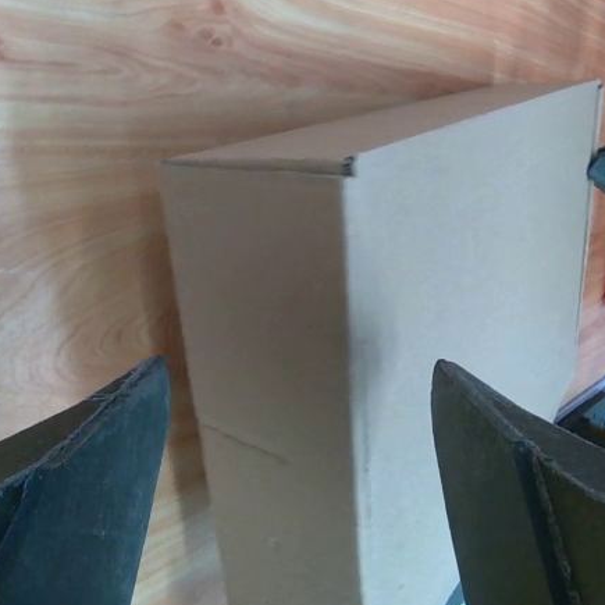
* **fingertip-to-box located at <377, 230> distance:** 40 mm.
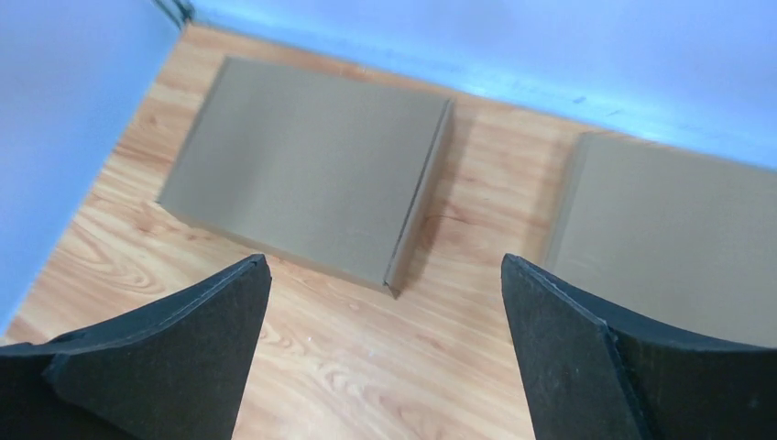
* **fingertip-to-box located at <306, 171> distance:** 260 mm.
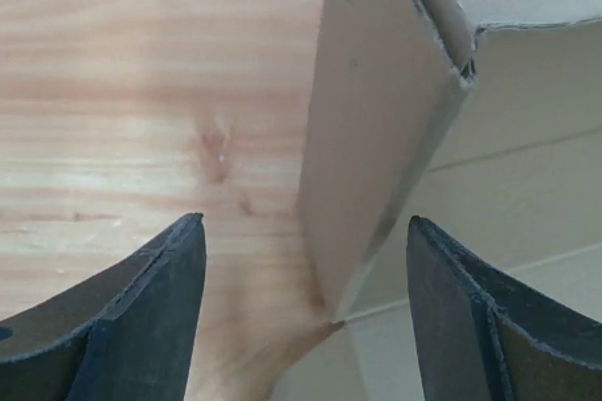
* **fingertip-to-box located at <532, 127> distance:** 164 mm.
